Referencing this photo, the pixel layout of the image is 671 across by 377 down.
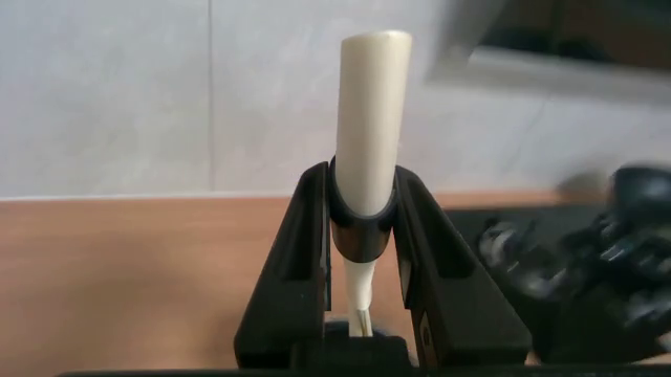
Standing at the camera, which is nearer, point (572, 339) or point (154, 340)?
point (154, 340)

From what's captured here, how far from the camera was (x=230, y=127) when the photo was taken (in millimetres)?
664

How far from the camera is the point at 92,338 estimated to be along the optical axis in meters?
0.44

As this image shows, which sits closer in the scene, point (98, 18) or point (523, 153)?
point (98, 18)

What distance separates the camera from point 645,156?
1115 mm

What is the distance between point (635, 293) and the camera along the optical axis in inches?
30.62

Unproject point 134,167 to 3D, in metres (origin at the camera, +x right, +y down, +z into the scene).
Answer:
(-0.400, -0.055, 0.667)

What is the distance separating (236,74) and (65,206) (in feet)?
1.27

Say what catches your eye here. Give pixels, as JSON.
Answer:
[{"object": "cream knife handle", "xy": [369, 115]}]

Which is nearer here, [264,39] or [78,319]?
[78,319]

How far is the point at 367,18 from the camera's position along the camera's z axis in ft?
1.95

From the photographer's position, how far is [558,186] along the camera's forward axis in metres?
1.12

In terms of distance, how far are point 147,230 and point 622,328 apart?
0.96 meters

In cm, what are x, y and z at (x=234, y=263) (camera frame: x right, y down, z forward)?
(-17.6, 12.0, 58.7)

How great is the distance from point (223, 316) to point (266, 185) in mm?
339

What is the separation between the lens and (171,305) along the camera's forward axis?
50.0cm

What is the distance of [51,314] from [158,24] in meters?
0.45

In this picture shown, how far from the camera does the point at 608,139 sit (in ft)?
3.36
